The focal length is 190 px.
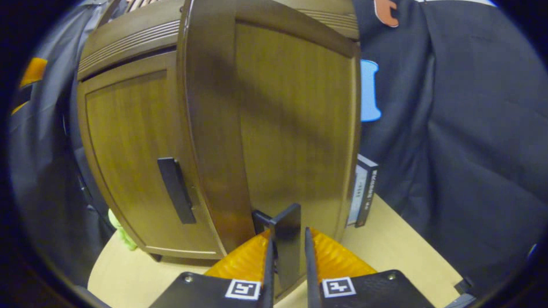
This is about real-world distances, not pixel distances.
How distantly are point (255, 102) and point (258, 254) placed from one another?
10.7 centimetres

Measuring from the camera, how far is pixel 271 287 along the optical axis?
0.065 metres

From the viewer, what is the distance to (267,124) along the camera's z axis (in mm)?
118

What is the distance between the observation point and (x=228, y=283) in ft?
0.205

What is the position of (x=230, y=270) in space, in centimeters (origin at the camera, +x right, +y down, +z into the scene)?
(-2.5, 7.0, 8.0)

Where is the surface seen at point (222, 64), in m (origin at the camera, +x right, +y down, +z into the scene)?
(-0.029, -0.055, 0.088)

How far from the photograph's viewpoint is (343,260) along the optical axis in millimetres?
84

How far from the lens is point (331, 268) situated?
79 millimetres

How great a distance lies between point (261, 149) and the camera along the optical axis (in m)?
0.120

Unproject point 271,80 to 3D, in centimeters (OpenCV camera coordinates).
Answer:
(-0.2, -5.3, 11.0)

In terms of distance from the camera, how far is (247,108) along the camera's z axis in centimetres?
10.7

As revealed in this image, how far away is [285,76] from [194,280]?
142mm

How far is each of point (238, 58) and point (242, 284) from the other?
0.437 ft

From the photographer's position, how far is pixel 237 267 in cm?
8.4

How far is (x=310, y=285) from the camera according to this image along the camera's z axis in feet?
0.212

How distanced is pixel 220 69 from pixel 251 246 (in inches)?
4.80

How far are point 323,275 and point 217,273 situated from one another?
0.055m
